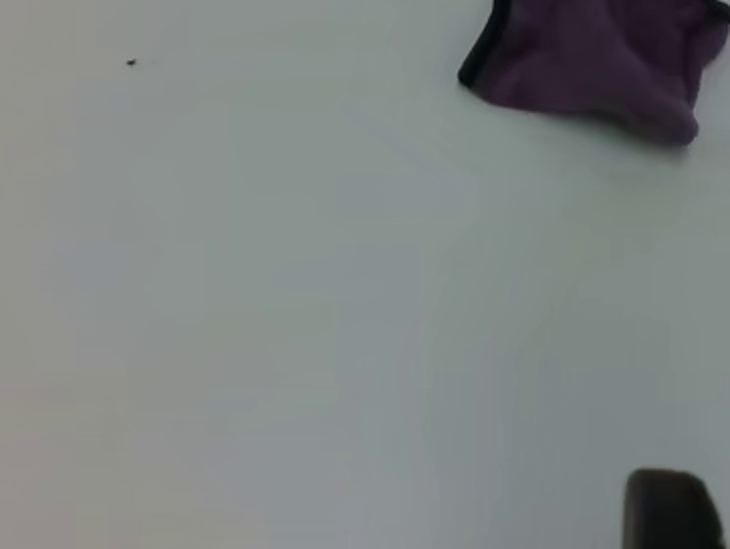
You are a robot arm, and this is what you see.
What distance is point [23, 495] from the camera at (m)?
0.495

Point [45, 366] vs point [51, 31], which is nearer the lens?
point [45, 366]

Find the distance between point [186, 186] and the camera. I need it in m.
0.564

